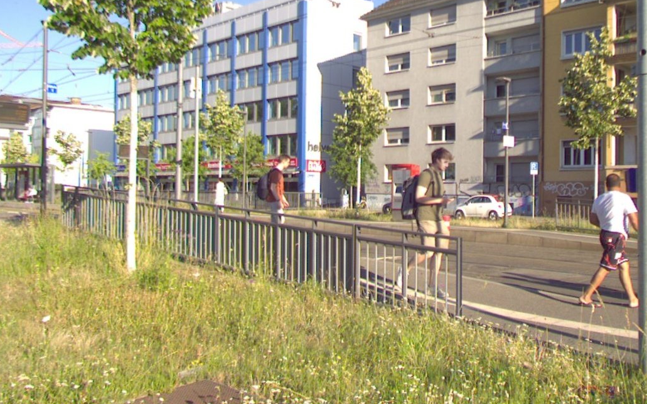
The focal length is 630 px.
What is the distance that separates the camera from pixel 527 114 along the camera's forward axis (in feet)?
130

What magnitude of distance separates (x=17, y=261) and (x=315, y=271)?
4.64m

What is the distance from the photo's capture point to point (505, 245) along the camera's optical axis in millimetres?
16078

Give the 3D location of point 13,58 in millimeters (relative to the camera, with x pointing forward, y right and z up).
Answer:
(30013, -14253, 6465)

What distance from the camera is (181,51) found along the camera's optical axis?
8.46 metres

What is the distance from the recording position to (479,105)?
41.6 m

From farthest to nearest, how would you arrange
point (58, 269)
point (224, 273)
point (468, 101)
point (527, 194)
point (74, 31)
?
point (468, 101) > point (527, 194) > point (224, 273) > point (58, 269) > point (74, 31)

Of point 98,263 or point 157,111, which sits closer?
point 98,263

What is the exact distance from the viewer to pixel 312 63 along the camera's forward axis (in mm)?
55629

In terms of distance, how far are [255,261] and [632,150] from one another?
31960mm

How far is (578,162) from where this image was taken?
41134mm

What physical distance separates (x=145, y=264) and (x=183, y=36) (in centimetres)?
306

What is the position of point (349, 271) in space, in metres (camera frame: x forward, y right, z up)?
(7.11, 0.30, -0.76)

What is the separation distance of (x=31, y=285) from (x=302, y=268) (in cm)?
343

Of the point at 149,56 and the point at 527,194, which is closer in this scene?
the point at 149,56

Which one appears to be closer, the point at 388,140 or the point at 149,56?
the point at 149,56

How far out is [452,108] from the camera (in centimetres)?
4322

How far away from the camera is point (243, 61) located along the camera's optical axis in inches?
2410

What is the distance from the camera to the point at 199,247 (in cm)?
952

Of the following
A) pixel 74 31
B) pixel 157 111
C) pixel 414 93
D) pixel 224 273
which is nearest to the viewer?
pixel 74 31

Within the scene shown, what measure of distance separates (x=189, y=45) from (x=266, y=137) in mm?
50463

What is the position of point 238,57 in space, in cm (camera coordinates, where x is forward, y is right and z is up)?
(6215, -822, 1388)

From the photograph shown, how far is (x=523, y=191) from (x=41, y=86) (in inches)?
1234
